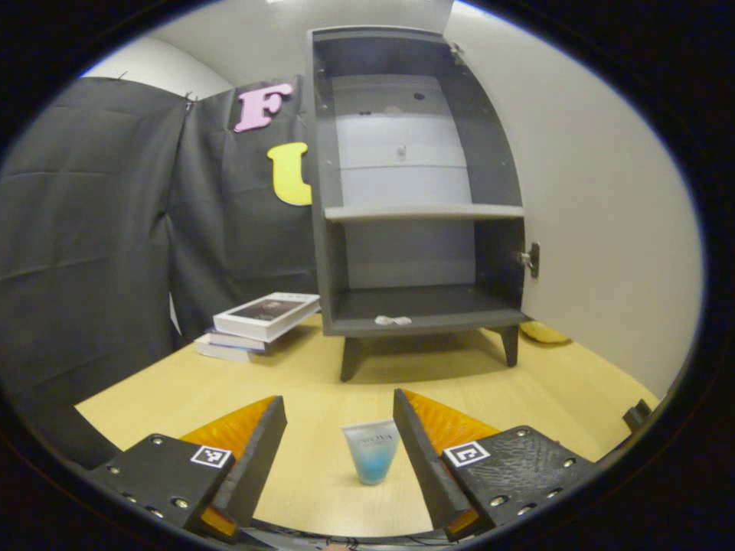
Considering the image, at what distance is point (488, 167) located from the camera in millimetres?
490

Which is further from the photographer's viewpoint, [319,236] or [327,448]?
[319,236]

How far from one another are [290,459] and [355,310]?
0.345 m

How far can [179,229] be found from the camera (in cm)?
89.1

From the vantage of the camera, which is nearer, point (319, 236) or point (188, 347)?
point (319, 236)

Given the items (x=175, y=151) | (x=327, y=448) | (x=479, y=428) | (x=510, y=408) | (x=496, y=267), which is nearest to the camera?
(x=479, y=428)

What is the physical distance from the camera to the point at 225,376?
1.468 feet

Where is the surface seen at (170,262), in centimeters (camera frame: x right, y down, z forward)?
(-93.5, -7.3, 89.2)

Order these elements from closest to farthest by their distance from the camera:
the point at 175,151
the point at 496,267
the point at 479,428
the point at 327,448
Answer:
the point at 479,428, the point at 327,448, the point at 496,267, the point at 175,151

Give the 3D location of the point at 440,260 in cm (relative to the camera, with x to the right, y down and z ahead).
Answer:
(20.8, -4.8, 67.1)

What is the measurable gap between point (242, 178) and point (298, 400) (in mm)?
1007

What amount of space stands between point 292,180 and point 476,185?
2.324 feet

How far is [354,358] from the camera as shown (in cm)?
48.4

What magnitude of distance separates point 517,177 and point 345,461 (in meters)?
0.602

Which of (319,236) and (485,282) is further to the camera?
(485,282)

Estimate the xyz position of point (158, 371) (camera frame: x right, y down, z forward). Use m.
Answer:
(-0.525, 0.284, 0.407)

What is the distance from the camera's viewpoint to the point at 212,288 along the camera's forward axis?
0.998m

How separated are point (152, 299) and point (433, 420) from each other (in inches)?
45.56

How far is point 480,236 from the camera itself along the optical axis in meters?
0.607

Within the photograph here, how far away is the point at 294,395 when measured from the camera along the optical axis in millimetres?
407

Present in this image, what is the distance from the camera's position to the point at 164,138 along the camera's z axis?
28.16 inches

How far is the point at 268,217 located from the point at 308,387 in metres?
0.779

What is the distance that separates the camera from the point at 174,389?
1.169 ft
